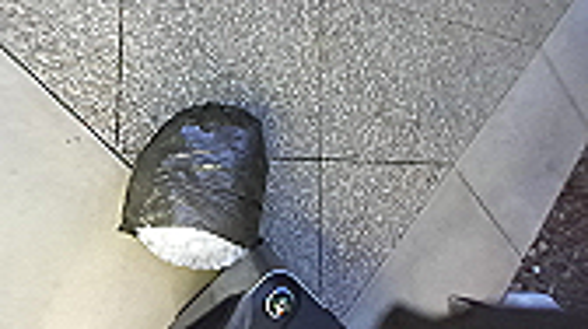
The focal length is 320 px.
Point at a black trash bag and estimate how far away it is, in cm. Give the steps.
Position in the image: (197, 183)
Opposite edges: (135, 171), (262, 196)
Size in pixels = √((262 - 135)² + (196 - 171)²) = 129 px
Physical size ≈ 27.4 cm
Distance = focal length × physical size / size in pixels = 320 × 27.4 / 129 = 68.0 cm
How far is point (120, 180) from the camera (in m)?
0.821
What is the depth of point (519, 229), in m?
1.518
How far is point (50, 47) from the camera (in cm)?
74.1
